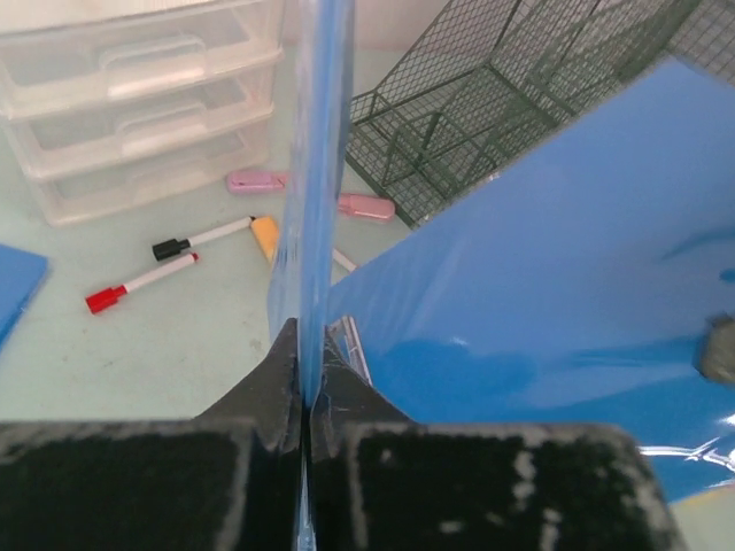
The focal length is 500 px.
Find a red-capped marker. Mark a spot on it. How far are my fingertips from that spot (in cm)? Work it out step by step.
Where the fingertips would meet: pixel (311, 336), depth ≈ 14.9 cm
Red-capped marker: pixel (101, 299), depth ≈ 42.3 cm
Forward = object depth − fingertip depth = 42.3 − 14.9 = 27.4 cm
Right of the fingertips ≈ -18.3 cm
Down from the fingertips ≈ 0.1 cm
Straight-line distance = √(forward² + right² + down²) = √(27.4² + (-18.3)² + 0.1²) = 32.9 cm
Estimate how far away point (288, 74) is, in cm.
63.5
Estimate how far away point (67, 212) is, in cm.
46.2
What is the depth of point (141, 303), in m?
0.440
